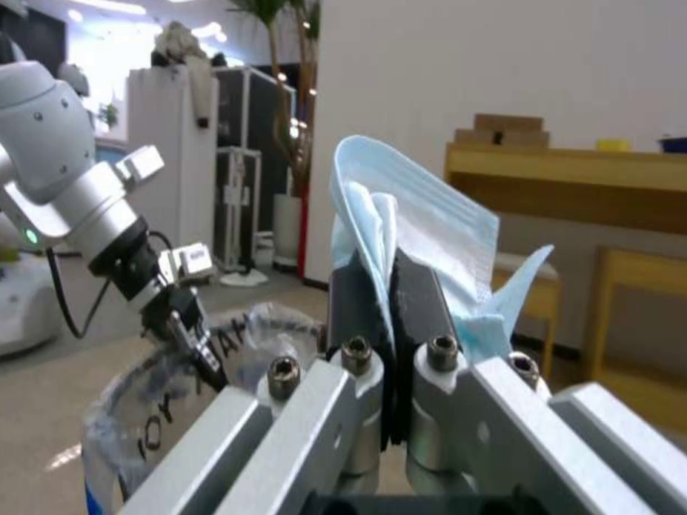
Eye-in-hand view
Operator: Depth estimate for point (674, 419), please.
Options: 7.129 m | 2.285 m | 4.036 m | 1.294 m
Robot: 1.294 m
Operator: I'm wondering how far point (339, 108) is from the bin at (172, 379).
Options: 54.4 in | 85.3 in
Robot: 85.3 in
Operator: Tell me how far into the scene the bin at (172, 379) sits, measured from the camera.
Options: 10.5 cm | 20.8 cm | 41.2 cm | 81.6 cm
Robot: 41.2 cm
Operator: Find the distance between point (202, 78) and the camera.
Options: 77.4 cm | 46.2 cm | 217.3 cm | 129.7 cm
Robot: 217.3 cm
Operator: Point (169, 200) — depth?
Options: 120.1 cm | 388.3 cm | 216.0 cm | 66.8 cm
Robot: 216.0 cm
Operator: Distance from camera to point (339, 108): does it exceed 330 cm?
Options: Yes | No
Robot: No
